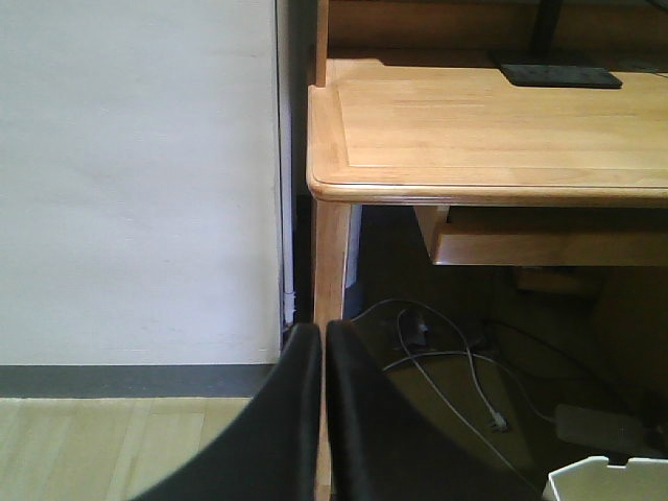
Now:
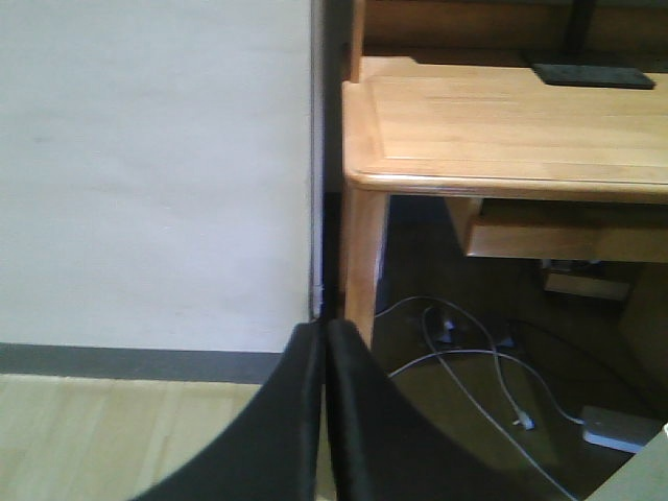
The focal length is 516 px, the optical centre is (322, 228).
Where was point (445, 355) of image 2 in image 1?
[419, 358]
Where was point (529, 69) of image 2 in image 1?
[497, 70]
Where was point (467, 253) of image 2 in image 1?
[435, 261]
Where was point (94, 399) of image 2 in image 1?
[58, 418]
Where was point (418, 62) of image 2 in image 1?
[385, 64]
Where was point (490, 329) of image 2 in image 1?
[464, 330]
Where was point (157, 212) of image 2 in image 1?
[117, 223]
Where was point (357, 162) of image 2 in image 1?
[320, 171]
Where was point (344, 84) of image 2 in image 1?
[310, 88]
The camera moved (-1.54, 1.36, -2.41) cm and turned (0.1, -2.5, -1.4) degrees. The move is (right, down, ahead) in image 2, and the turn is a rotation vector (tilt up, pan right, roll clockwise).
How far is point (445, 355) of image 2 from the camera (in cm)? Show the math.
Same point in image 1: (419, 358)
Lens distortion: small
With the camera's turn undone = (419, 358) rotated by (-0.1, 2.5, 1.4) degrees = (439, 363)
Disparity in y = 363 - 355 = 8 px, too small to triangulate
Depth by eye ~ 133.3 cm
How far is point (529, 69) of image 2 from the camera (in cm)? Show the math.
Same point in image 1: (497, 70)
Lens distortion: small
With the camera's turn undone = (497, 70) rotated by (-0.1, 2.5, 1.4) degrees = (526, 73)
Disparity in y = 73 - 69 = 4 px, too small to triangulate
Depth by eye ~ 87.0 cm
